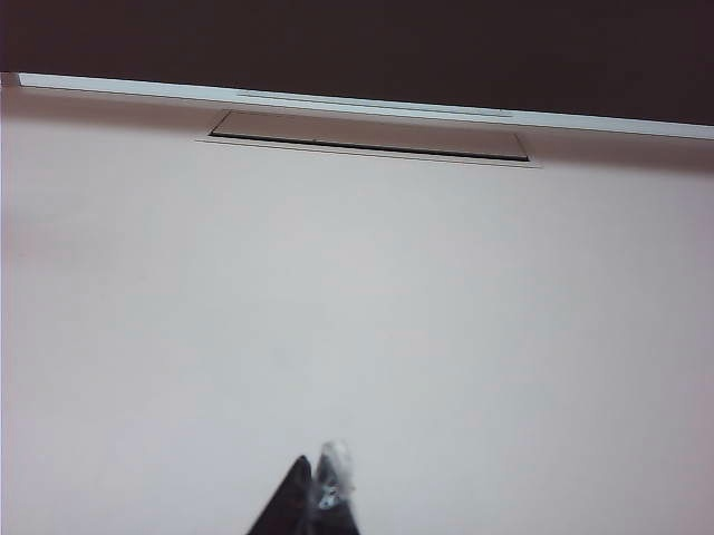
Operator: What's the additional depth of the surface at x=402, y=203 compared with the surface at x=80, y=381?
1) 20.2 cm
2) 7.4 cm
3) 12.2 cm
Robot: 1
